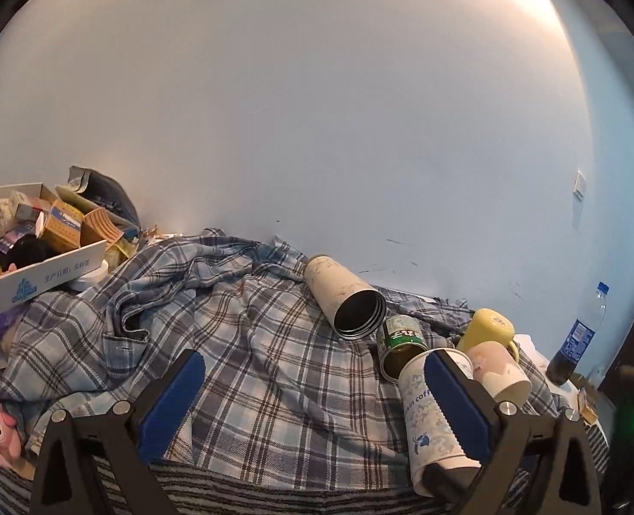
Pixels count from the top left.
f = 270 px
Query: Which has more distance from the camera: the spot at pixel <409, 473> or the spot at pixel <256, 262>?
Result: spot at pixel <256, 262>
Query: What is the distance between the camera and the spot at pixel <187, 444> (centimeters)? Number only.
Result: 14.5
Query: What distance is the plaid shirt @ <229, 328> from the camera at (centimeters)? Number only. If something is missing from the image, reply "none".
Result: 31.5
